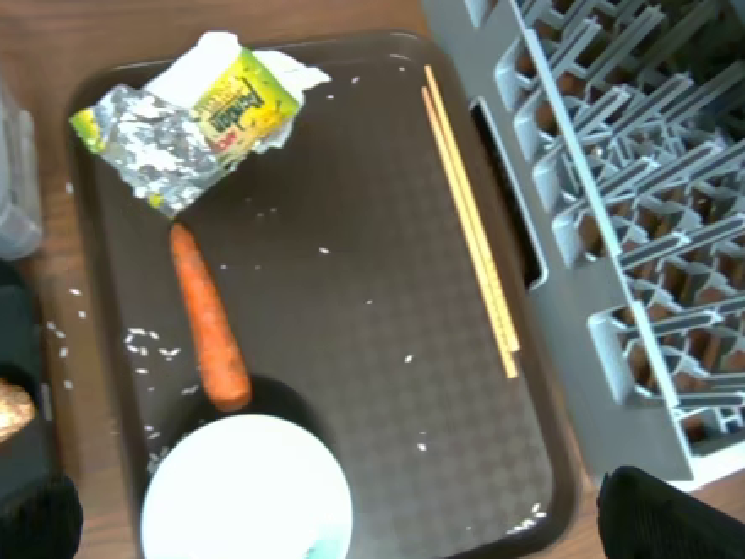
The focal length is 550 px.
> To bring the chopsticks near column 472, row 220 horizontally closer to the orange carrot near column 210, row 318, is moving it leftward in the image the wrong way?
No
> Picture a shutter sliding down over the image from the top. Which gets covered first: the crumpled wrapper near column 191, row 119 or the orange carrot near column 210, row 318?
The crumpled wrapper
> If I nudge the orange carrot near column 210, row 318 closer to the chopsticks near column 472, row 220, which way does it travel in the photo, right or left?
Right
